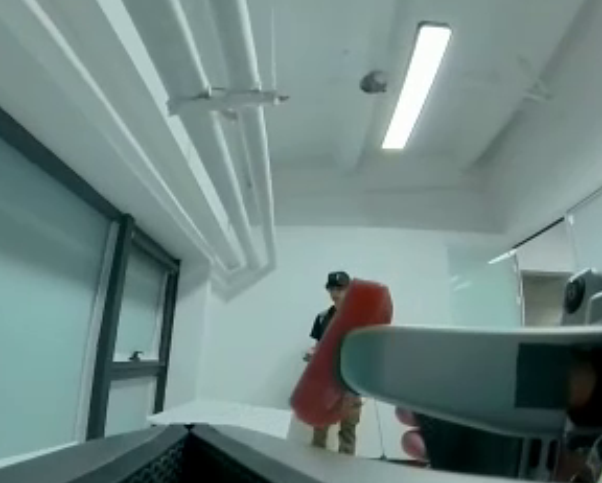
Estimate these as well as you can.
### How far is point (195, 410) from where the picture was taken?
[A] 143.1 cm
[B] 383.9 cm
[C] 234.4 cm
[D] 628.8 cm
A

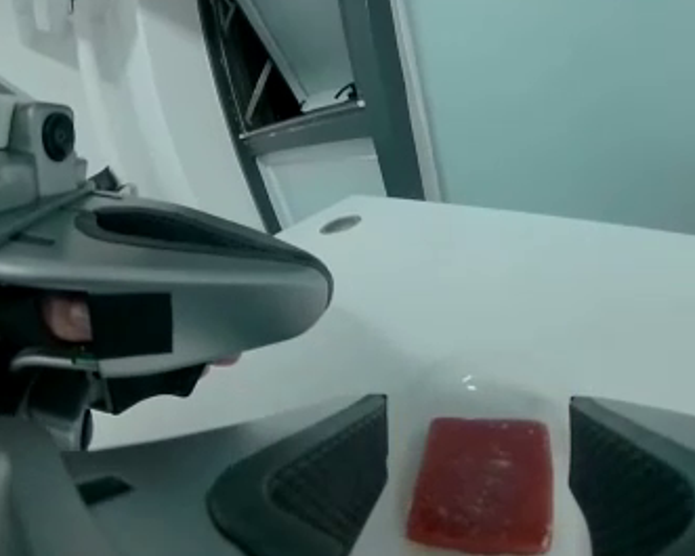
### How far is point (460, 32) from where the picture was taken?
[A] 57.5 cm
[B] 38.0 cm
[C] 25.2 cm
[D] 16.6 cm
A

